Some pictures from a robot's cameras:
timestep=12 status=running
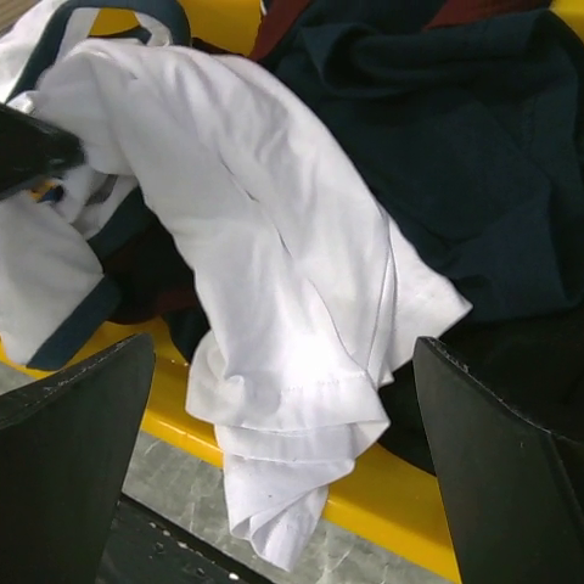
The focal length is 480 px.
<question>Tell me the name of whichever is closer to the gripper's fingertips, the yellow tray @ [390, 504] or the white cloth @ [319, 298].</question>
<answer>The white cloth</answer>
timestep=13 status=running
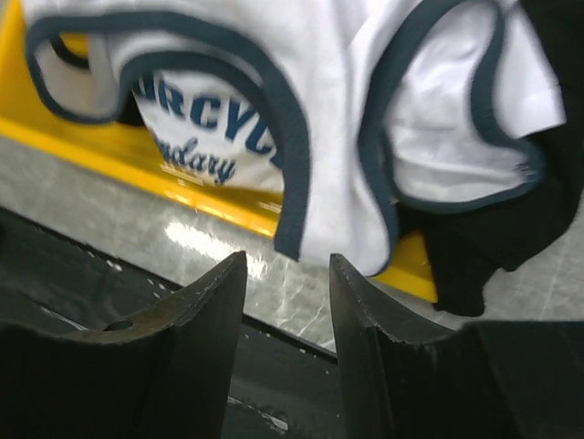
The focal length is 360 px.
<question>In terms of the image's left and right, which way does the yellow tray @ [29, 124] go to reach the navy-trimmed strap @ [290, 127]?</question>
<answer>Right</answer>
